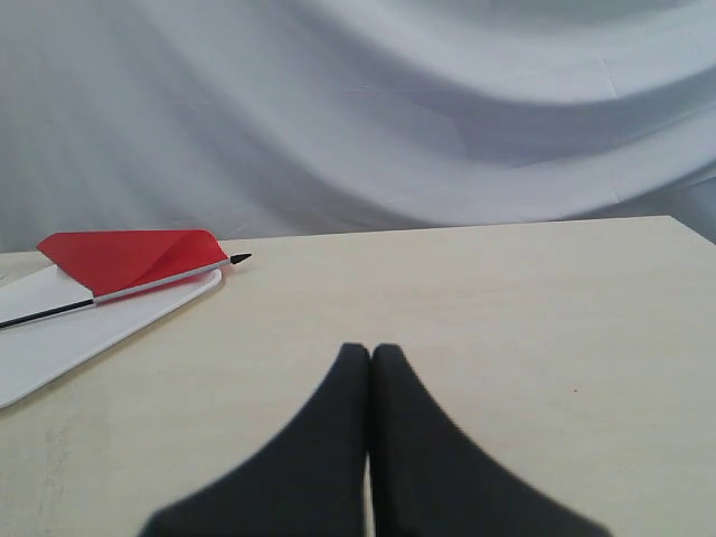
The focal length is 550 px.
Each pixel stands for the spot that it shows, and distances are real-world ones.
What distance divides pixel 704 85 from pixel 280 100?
0.880 meters

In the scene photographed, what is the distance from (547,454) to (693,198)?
1154mm

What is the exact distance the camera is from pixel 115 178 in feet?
3.685

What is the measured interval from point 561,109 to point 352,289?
2.640 ft

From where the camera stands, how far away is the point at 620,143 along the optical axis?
121.3cm

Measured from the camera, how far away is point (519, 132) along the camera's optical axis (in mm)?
1182

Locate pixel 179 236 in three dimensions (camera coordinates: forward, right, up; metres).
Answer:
(0.613, -0.196, 0.010)

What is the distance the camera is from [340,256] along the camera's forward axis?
0.641 metres

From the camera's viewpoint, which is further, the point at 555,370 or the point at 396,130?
the point at 396,130

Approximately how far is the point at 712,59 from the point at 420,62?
0.604 m

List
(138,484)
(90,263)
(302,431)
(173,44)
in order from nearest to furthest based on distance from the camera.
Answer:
1. (302,431)
2. (138,484)
3. (90,263)
4. (173,44)

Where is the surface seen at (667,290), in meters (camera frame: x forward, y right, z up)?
(0.554, 0.309, -0.044)

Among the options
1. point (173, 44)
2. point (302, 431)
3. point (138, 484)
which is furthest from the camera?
point (173, 44)

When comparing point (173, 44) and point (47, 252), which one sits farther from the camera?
point (173, 44)

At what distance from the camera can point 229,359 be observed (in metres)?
0.471

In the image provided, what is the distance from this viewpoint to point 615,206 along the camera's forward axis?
1284mm

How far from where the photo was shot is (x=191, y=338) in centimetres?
50.1

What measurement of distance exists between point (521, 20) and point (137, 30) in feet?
2.362

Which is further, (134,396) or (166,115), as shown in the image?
(166,115)

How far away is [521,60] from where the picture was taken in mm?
1109

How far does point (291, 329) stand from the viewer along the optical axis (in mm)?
509

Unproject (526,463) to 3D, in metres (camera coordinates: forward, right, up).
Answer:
(0.361, 0.110, -0.142)

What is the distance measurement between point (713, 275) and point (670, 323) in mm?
121
